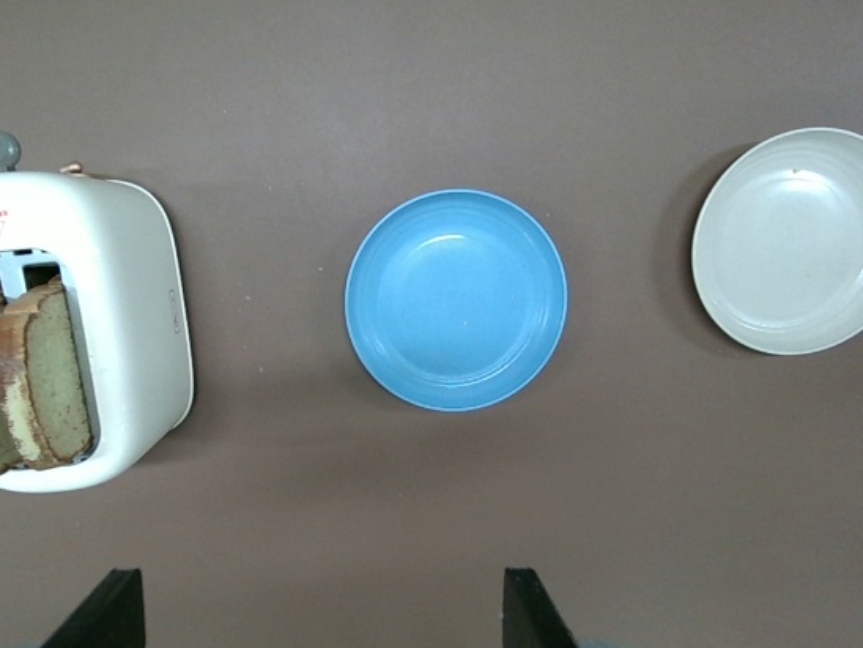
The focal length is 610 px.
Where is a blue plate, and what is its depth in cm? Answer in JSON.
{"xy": [455, 289], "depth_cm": 56.2}
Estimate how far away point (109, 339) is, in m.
0.416
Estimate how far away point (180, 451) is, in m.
0.598
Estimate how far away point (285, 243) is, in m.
0.558
